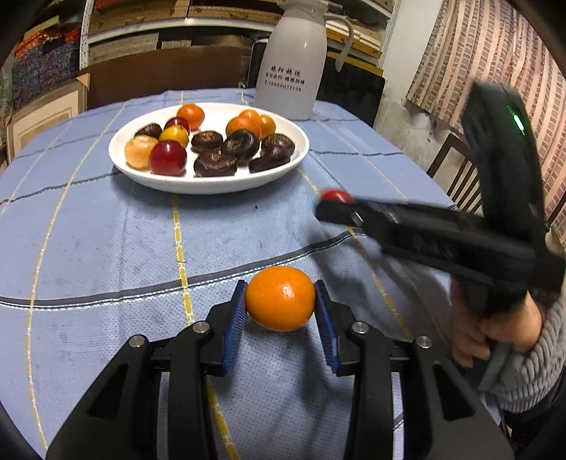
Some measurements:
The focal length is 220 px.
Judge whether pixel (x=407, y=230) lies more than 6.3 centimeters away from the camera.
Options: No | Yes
Yes
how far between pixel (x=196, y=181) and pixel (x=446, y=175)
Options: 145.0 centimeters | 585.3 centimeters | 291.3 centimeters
145.0 centimeters
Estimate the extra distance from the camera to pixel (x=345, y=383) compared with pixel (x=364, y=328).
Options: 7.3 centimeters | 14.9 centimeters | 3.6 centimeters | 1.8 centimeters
3.6 centimeters
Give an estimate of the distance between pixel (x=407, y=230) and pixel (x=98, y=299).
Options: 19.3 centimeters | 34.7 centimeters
19.3 centimeters
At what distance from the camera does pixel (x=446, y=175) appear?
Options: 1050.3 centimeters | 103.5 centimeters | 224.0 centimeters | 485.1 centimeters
103.5 centimeters
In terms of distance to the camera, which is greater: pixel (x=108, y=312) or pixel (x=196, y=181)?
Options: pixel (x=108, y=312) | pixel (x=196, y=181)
pixel (x=196, y=181)
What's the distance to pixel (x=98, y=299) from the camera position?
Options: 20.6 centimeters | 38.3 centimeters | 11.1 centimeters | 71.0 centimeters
11.1 centimeters
